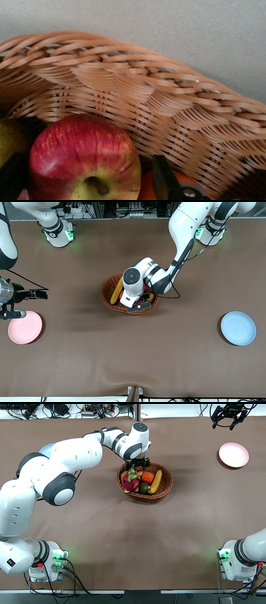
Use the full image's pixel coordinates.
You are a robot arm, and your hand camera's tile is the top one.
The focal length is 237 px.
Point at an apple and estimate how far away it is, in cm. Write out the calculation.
Location: (84, 169)
Edge pixels: (30, 169), (140, 169)
Span in pixels = 140 - 30 = 110 px
Physical span ~ 6.3 cm
Depth = focal length * physical span / span in pixels = 237 * 6.3 / 110 = 13.6 cm
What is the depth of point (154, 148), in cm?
18.5
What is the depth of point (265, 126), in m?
0.125
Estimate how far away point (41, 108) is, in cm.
17.7
